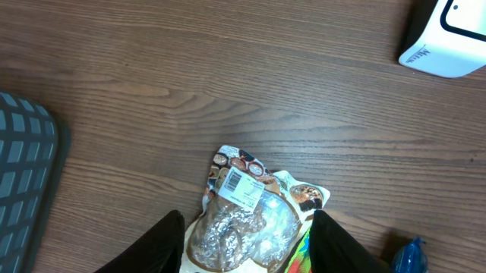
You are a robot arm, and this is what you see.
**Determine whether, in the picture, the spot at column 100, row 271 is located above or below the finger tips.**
below

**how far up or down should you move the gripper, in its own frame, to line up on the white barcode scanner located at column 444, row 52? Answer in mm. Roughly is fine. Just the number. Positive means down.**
-35

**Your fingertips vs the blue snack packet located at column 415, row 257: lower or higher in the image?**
higher

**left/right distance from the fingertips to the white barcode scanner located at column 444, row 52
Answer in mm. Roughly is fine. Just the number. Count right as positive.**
242

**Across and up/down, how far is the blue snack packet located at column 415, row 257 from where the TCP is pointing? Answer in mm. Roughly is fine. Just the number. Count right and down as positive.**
(204, 183)

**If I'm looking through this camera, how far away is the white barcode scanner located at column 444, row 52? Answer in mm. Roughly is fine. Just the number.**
294

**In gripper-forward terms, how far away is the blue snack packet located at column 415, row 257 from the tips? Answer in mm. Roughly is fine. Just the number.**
127

